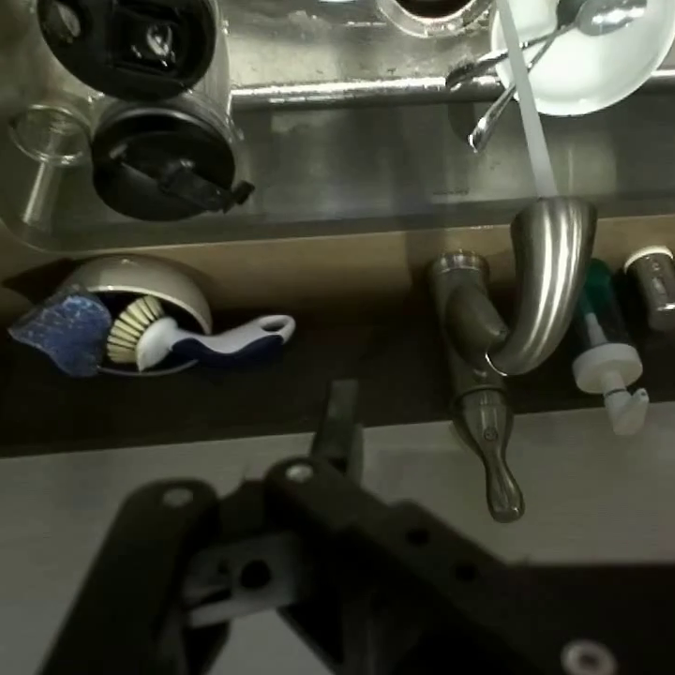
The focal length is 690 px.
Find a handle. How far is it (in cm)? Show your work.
Location: (249, 343)
Endpoints: (189, 358), (294, 329)
Span in the image = sqrt((294 - 189)^2 + (358 - 329)^2) = 109 px
Physical span: about 9.7 cm
Depth = focal length * physical span / span in the image = 690 * 9.7 / 109 = 61.4 cm
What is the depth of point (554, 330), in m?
0.41
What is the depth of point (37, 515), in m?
0.60
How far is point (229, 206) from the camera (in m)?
0.54
